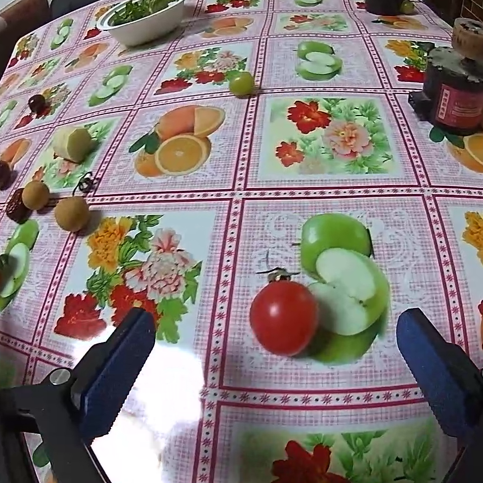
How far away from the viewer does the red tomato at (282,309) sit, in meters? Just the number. 0.125
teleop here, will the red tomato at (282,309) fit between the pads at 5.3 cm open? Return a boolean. True
